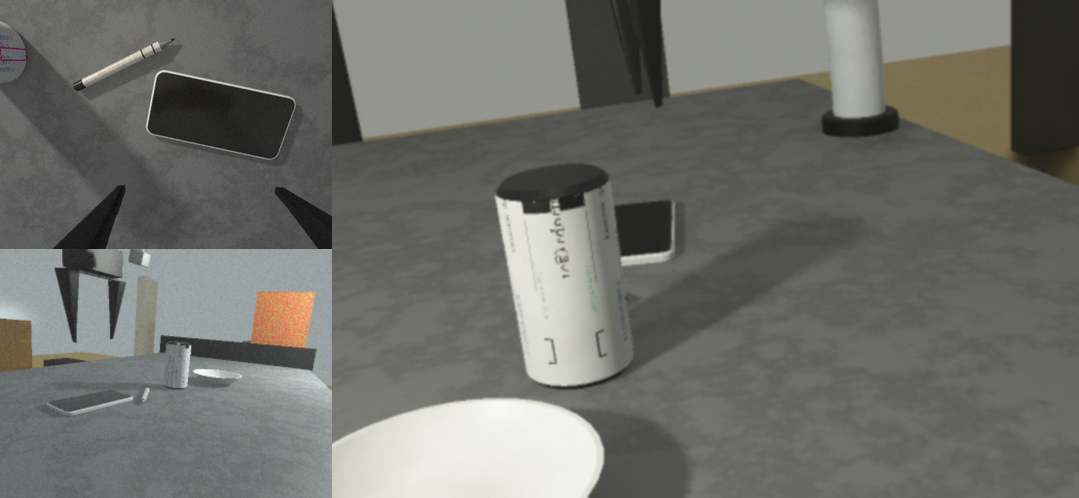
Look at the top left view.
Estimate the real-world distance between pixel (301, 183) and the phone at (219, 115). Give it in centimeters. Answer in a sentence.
The 3D distance between pixel (301, 183) and the phone at (219, 115) comes to 13.4 cm.
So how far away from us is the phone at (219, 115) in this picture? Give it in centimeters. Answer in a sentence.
In this image, the depth of the phone at (219, 115) is roughly 25.7 cm.
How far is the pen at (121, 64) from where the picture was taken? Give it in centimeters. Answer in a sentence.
Seen from the camera, the pen at (121, 64) lies at a depth of 24.8 cm.
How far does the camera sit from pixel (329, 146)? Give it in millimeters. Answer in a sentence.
The distance from the camera to pixel (329, 146) is 267 mm.
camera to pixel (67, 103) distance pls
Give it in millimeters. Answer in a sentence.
Relative to the camera, pixel (67, 103) sits at a depth of 274 mm.
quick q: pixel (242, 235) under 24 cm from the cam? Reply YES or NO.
NO.
